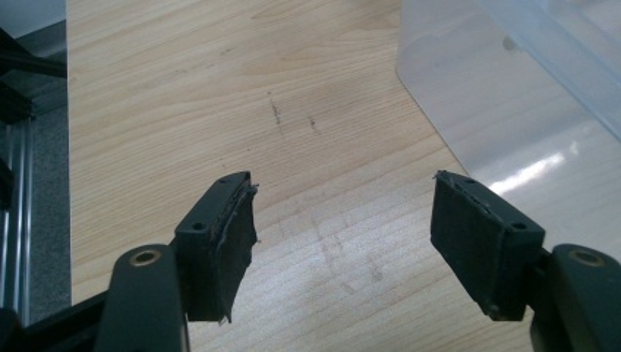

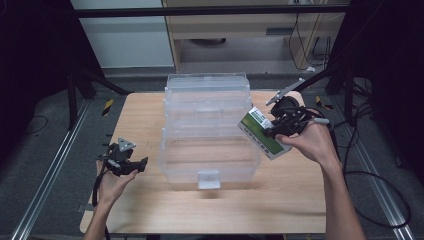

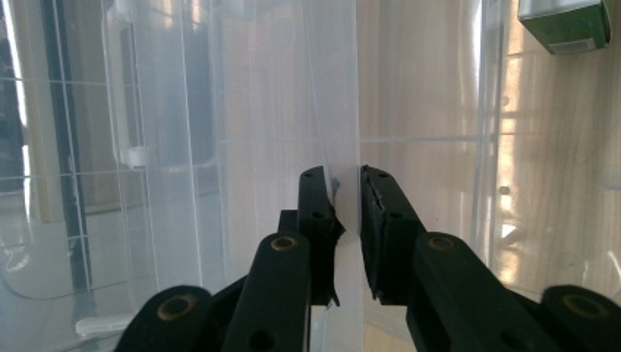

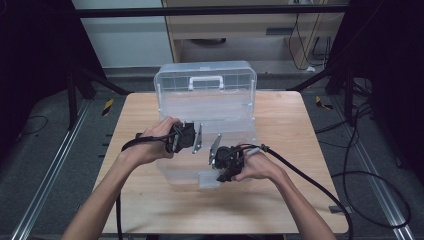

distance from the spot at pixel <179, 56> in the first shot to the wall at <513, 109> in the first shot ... 23.7 cm
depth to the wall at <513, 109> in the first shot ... 12.6 cm
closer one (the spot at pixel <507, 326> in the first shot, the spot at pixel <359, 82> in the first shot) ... the spot at pixel <507, 326> in the first shot
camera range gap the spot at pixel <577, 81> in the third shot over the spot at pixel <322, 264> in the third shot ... 11.8 cm
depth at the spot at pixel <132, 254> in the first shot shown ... 6.8 cm
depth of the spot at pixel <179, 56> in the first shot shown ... 25.5 cm
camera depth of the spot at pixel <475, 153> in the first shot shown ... 16.7 cm
